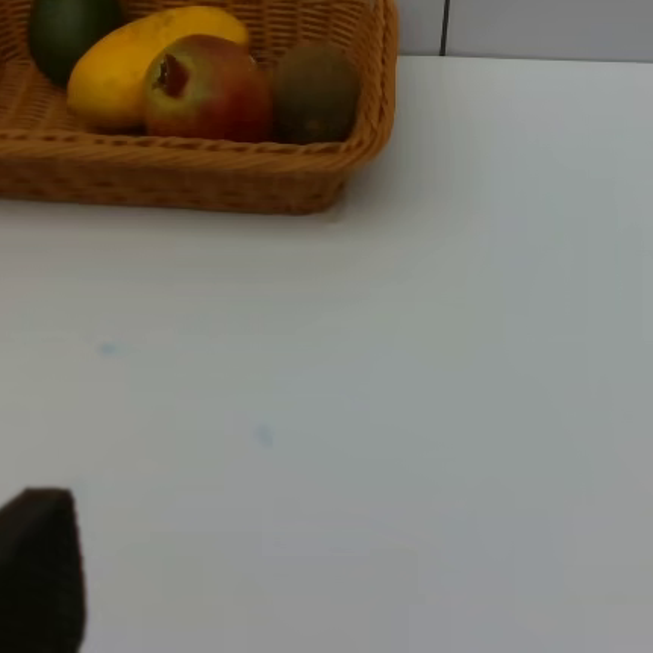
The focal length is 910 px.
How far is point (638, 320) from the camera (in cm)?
50.6
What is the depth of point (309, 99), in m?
0.549
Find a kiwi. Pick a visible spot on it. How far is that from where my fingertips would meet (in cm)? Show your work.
Where the fingertips would meet: pixel (404, 529), depth ~ 12.0 cm
Kiwi: pixel (314, 81), depth ~ 55.2 cm
Ahead = object depth - fingertip depth = 55.2 - 12.0 = 43.2 cm
Right of the fingertips ~ -3.7 cm
Down from the fingertips ~ -16.0 cm
Distance = sqrt(ahead**2 + right**2 + down**2) = sqrt(43.2**2 + (-3.7)**2 + (-16.0)**2) = 46.2 cm
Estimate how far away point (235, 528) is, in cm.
41.4
